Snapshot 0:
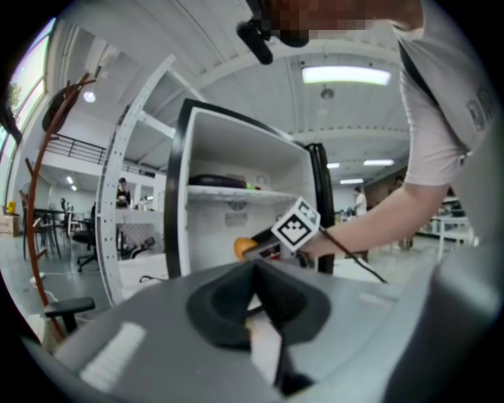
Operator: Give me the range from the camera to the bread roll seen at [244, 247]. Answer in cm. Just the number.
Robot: 30.6
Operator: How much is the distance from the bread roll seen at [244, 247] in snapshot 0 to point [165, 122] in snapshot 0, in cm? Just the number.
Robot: 123.3
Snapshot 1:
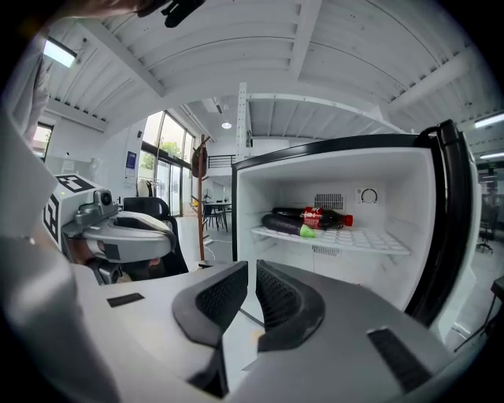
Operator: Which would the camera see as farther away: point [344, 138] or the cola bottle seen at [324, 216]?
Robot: cola bottle seen at [324, 216]
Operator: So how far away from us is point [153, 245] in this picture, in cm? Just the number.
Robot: 9.8
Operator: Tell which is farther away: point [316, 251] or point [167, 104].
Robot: point [167, 104]
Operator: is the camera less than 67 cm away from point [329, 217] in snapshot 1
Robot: Yes.
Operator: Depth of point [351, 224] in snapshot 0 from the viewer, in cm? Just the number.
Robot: 20.6
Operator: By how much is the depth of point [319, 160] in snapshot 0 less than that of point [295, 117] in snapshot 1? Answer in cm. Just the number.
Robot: 46.8
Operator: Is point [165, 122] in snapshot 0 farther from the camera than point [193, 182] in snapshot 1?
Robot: No.
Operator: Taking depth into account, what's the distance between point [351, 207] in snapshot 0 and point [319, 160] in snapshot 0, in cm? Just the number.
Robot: 602.7
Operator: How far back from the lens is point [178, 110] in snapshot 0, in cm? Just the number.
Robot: 70.9
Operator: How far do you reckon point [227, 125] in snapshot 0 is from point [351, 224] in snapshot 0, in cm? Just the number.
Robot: 34.6
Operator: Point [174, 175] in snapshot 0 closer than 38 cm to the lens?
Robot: Yes.
